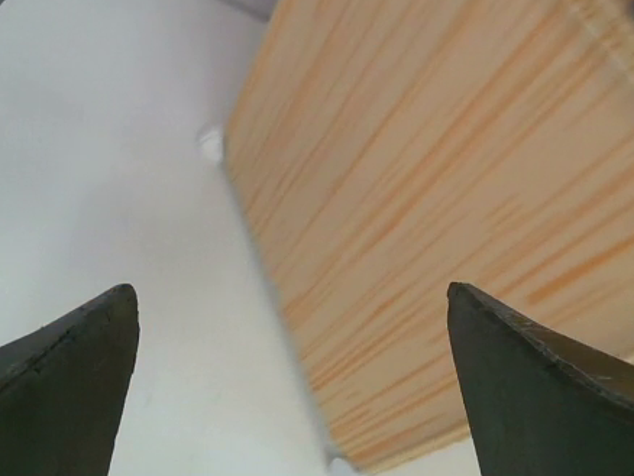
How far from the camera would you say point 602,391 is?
80mm

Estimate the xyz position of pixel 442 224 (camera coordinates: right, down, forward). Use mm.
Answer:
(63, -7, 288)

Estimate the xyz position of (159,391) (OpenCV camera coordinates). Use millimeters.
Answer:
(-109, 106, 388)

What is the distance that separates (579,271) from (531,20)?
0.10 m

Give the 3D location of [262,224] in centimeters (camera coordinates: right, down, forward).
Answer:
(-4.4, -1.1, 45.6)

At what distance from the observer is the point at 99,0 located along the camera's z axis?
0.56 metres

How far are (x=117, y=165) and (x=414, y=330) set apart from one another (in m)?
0.29

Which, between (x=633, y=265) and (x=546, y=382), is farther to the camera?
(x=633, y=265)

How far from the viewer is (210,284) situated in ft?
1.46

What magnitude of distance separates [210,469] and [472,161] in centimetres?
26.4

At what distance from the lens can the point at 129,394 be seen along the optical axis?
14.91 inches

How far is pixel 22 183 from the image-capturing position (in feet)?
1.39

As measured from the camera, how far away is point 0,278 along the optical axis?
0.38m

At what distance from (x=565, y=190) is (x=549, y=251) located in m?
0.03

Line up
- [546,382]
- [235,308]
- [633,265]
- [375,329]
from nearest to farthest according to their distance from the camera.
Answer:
[546,382]
[633,265]
[375,329]
[235,308]

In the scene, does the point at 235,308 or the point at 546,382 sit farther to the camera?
the point at 235,308

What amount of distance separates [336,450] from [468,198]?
23.1cm

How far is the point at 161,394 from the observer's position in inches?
15.25

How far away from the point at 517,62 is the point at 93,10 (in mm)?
459

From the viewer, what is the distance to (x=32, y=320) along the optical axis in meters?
0.38

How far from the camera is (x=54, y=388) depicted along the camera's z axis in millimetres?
97

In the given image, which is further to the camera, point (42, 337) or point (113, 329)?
point (113, 329)

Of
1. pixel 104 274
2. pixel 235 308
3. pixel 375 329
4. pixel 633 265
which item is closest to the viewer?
pixel 633 265
